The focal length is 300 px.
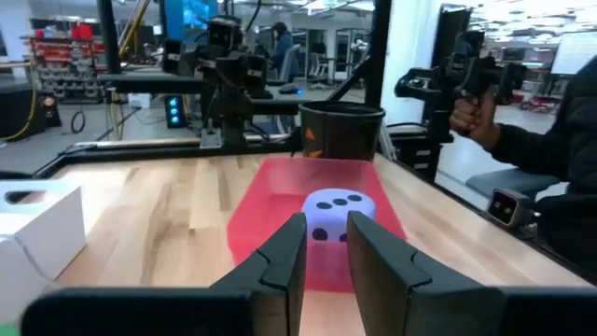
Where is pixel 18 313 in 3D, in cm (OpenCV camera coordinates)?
(-26.2, 13.2, 27.8)

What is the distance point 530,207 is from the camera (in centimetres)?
43.1

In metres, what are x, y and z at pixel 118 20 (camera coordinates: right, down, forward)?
(-0.690, -0.567, 1.126)

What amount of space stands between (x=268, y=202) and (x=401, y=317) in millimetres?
459

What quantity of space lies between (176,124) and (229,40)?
344.1 centimetres

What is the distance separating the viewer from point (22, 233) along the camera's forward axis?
283 millimetres

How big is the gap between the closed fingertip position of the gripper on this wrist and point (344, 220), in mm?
207

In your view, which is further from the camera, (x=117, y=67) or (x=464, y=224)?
(x=117, y=67)

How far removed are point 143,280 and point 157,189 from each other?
0.25 meters

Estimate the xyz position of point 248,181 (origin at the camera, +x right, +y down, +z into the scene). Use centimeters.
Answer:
(-10.4, 2.1, 59.6)

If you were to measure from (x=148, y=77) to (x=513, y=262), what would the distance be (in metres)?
1.17

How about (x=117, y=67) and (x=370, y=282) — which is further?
(x=117, y=67)

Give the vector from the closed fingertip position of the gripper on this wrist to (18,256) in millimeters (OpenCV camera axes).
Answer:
(-272, 60, 167)

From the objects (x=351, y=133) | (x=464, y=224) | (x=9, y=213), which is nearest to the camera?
(x=9, y=213)

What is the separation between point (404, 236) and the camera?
0.31 m

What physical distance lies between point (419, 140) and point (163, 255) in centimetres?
74.1

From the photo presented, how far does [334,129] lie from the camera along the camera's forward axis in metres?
0.56

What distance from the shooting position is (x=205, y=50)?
529 millimetres

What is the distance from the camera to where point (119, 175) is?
60.8 centimetres

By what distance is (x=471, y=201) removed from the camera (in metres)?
0.53

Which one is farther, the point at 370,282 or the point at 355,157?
the point at 355,157

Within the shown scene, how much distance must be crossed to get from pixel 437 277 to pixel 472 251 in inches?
15.79

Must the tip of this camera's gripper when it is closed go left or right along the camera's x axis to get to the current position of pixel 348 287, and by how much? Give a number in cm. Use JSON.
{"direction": "right", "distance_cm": 4.0}

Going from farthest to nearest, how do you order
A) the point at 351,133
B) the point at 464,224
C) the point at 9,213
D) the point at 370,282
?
the point at 351,133, the point at 464,224, the point at 9,213, the point at 370,282

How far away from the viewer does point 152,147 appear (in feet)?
2.40

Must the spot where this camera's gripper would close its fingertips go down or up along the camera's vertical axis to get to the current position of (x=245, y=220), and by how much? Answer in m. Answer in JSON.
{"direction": "down", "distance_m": 0.041}

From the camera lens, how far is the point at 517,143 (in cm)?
60.3
